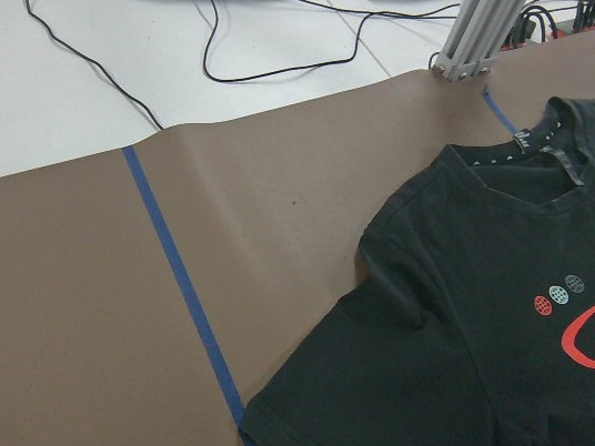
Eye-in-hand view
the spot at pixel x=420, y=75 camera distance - 60.0cm
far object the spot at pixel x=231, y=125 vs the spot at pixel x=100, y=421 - The spot at pixel x=231, y=125
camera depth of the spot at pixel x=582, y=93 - 63.2cm
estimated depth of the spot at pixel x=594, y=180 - 53.8cm
